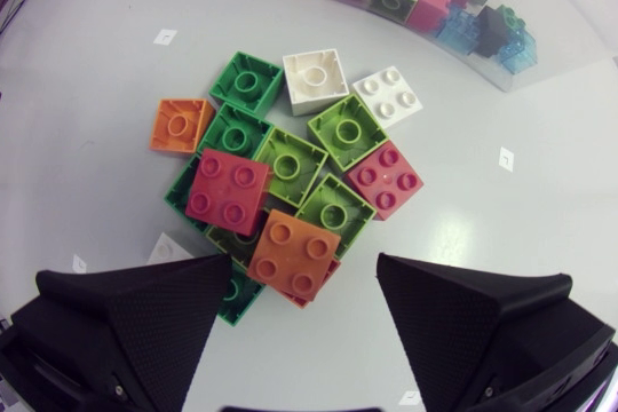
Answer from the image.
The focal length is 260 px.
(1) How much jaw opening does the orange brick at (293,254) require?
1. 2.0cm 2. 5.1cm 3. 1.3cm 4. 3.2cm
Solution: 4.
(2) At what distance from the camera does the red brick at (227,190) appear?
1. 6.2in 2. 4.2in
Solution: 2.
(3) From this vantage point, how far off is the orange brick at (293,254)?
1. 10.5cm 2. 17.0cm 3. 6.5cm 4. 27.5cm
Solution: 1.
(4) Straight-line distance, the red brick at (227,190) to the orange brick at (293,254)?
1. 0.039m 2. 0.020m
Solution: 1.
